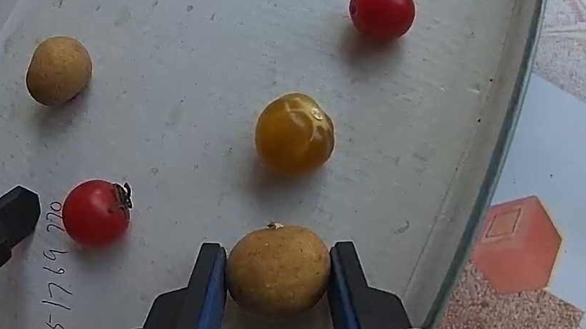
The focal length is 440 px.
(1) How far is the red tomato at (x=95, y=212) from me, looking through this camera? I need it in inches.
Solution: It's 4.9 in away.
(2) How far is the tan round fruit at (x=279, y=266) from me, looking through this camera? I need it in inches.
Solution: It's 4.2 in away.
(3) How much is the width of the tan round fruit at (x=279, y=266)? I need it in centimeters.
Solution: I'd say 2.7 cm.
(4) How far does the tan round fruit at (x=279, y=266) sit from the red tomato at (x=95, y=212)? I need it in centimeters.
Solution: Roughly 5.9 cm.
